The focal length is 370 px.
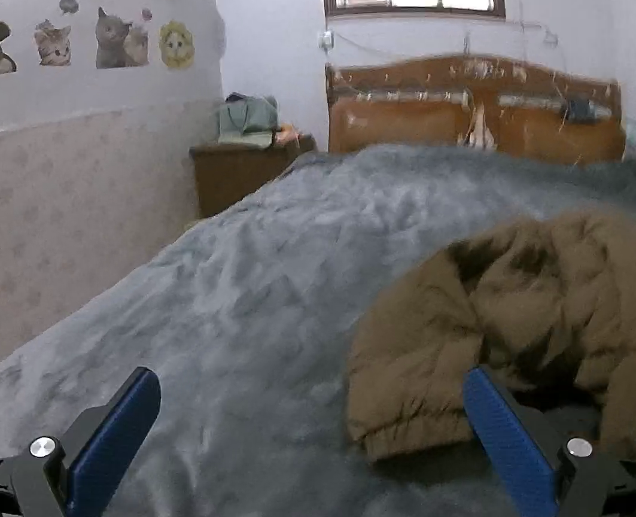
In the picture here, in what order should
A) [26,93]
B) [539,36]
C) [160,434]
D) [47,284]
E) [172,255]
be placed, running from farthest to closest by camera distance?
1. [539,36]
2. [47,284]
3. [26,93]
4. [172,255]
5. [160,434]

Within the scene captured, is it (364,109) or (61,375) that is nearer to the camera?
(61,375)

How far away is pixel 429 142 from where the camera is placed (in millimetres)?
1909

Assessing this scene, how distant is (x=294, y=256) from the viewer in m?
0.744

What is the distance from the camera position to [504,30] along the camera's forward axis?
1.685 m

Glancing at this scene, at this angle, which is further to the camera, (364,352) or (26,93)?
(26,93)

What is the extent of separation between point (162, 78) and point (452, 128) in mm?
1641

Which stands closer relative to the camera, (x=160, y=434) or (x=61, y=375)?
(x=160, y=434)

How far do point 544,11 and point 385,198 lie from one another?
183.3cm

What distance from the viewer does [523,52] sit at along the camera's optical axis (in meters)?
1.699

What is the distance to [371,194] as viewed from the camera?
120.3cm

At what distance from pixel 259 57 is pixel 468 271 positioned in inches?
90.26

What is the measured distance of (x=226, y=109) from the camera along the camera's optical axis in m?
2.240

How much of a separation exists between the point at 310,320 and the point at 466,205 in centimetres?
80.1

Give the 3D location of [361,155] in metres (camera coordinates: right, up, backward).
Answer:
(0.211, 0.498, -1.707)

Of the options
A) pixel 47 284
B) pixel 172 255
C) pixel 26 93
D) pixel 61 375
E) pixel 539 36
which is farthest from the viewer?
pixel 539 36

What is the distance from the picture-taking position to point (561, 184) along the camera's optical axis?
1360 millimetres

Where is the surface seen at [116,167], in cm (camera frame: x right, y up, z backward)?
(-94.7, 43.8, -150.3)

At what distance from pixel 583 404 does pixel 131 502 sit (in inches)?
18.84

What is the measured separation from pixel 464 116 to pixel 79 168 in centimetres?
197.8

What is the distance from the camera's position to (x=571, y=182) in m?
1.382

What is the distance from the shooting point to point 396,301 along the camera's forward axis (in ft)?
1.416

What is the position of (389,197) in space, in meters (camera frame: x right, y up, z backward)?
(0.232, 0.200, -1.166)
